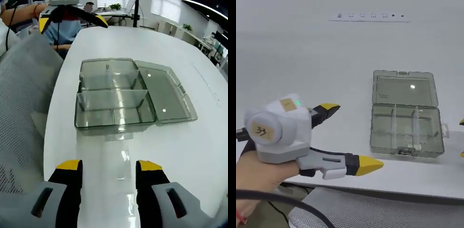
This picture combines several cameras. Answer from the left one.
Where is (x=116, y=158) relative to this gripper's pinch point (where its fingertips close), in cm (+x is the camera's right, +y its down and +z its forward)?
(0.7, 0.7, 2.5)

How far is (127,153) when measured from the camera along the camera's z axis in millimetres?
154

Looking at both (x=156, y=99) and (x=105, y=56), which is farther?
(x=105, y=56)

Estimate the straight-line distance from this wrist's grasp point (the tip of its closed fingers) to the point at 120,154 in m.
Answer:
0.032

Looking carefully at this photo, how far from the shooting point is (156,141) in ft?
0.544

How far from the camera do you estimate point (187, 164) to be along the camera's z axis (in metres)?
0.143

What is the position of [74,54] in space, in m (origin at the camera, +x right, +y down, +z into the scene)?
(-0.139, -0.216, 0.296)

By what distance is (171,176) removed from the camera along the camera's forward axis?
0.439ft

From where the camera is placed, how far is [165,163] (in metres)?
0.147

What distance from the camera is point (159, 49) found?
360 mm

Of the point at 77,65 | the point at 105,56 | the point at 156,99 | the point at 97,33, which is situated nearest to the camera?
the point at 156,99

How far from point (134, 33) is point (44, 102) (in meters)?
0.612

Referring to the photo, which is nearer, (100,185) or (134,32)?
(100,185)

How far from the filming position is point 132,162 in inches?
5.80

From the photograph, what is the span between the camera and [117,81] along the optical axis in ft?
0.683

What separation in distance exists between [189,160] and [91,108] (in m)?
0.227

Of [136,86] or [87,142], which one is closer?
[87,142]

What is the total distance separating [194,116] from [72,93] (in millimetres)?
272

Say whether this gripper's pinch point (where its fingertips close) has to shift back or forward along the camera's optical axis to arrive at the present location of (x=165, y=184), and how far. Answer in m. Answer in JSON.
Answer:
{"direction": "back", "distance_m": 0.069}

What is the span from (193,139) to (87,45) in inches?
18.66

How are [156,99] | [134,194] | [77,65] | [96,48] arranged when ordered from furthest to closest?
[96,48]
[77,65]
[156,99]
[134,194]

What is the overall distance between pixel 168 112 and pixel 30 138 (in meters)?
0.286

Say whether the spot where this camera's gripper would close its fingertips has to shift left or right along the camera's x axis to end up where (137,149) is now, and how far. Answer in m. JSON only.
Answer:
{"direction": "right", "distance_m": 0.042}

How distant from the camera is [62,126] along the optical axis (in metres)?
0.169

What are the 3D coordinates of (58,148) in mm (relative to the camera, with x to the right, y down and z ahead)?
(-97, 60, 149)

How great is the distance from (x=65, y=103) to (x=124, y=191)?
20.0 cm

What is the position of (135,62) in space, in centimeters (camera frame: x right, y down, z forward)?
(5.2, -11.9, 21.1)
